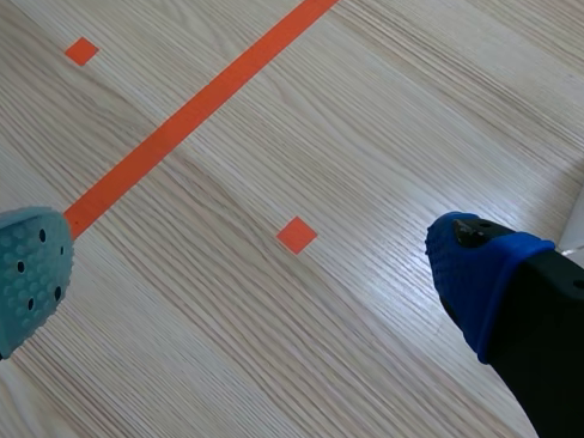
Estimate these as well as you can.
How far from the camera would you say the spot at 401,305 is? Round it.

30cm.

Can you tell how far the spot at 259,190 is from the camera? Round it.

32cm.

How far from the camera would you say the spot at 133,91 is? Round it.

34cm.

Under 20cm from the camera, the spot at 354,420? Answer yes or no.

No.

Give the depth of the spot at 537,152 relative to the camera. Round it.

34cm.

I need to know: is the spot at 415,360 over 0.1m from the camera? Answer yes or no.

Yes.

